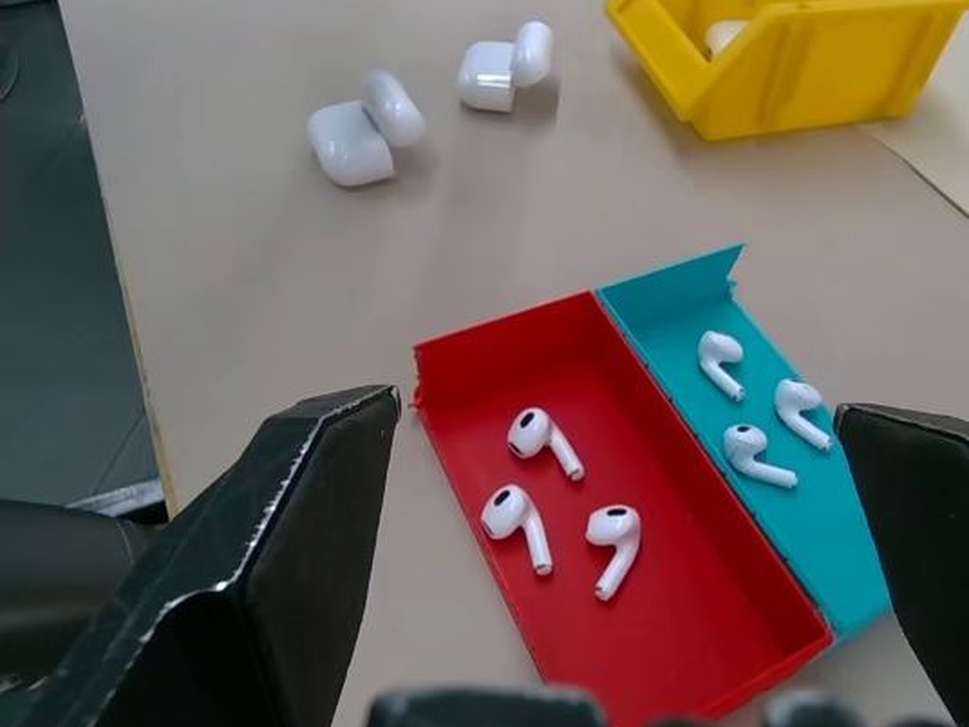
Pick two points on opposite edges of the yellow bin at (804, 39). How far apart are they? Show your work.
Real size ≈ 16.9 cm
Edge pixels: (628, 39), (946, 39)
Size in pixels = 946 - 628 = 318 px
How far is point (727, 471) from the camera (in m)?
0.23
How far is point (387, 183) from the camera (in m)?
0.35
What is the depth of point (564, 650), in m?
0.22
